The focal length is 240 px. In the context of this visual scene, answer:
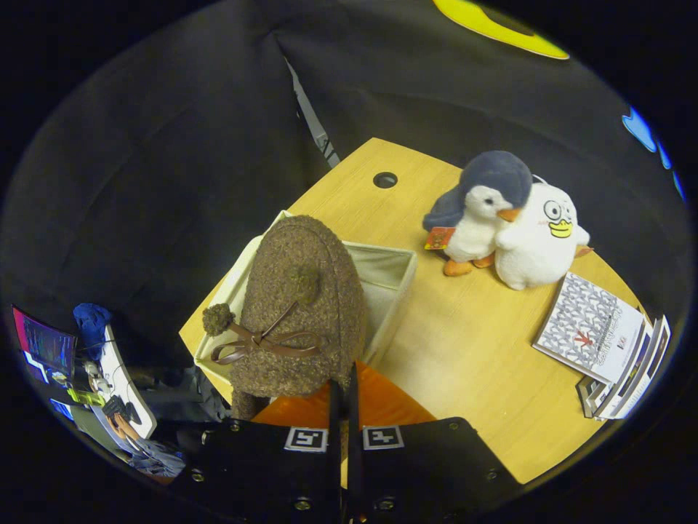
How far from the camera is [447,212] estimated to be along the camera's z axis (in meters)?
0.317

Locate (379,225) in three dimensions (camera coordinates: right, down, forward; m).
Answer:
(0.064, -0.085, 0.483)

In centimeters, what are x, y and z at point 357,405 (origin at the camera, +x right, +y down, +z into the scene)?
(0.4, 7.1, 8.6)

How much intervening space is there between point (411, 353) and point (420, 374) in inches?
1.78

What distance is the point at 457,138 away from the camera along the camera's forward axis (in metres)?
0.482

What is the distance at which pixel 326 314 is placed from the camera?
131 mm

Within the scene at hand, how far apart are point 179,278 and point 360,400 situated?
3.264 ft

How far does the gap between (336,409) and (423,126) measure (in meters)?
0.685

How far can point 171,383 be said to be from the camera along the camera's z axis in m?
1.031

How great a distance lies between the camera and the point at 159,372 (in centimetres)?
94.9

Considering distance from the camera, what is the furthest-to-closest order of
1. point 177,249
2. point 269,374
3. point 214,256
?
point 214,256
point 177,249
point 269,374

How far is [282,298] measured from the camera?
0.135 metres

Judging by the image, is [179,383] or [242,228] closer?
[242,228]

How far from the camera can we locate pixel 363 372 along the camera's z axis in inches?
4.74

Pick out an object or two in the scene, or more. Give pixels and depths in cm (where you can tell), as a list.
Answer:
- pale wooden tabletop [461,350]: 34.1 cm
- bow [261,342]
- open cream fabric storage box [392,273]: 32.9 cm
- white duck [537,244]: 25.7 cm
- pompom [217,319]

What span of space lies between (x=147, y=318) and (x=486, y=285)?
1226 millimetres

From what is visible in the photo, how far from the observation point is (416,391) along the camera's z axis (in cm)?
32.9

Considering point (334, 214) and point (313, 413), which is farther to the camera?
point (334, 214)
